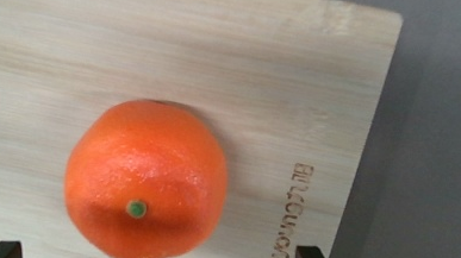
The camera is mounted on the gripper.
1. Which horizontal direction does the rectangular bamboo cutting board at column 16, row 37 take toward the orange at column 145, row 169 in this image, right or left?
Right
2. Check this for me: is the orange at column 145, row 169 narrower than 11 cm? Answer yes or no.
Yes
